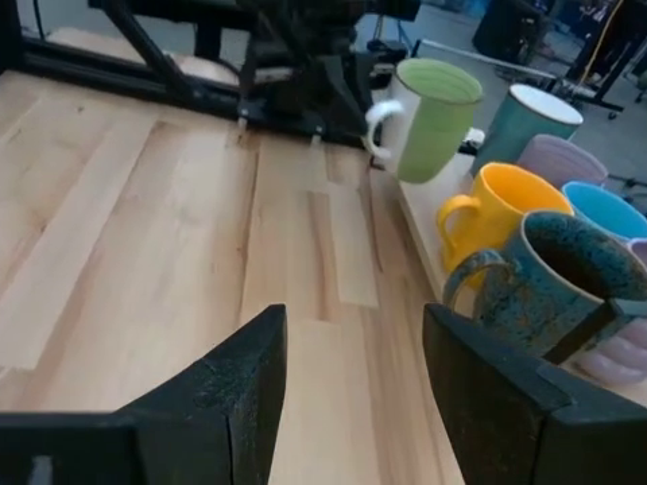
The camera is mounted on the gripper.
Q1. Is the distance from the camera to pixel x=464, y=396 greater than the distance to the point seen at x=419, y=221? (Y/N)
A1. N.

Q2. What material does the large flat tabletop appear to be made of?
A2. The tabletop appears to be made of wood.

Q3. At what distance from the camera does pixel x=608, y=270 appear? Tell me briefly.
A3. Somewhere near 33.9 centimeters.

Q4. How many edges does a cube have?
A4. Twelve edges

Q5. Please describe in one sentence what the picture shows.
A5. The picture shows a black two-fingered gripper over a wooden tabletop, with several colourful mugs grouped on the right and dark equipment in the background.

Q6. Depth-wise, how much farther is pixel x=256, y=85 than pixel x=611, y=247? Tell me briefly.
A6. 5.2 centimeters more distance.

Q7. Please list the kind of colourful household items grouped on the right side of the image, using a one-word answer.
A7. Mugs

